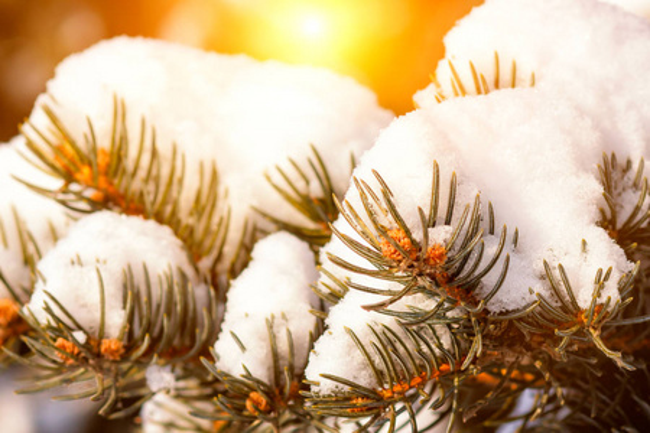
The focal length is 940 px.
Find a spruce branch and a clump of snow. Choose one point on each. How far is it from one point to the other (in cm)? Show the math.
Spruce branch: pixel (129, 179), depth ~ 37.6 cm
Clump of snow: pixel (218, 116), depth ~ 40.1 cm
Gap in the image plane ~ 4.3 cm
Depth gap = 40.1 - 37.6 = 2.5 cm
Total distance = sqrt(gap in the image plane**2 + depth gap**2) = sqrt(4.3**2 + 2.5**2) = 5.0 cm
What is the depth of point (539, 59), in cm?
33.1
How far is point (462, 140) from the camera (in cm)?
30.6
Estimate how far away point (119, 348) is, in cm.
33.6
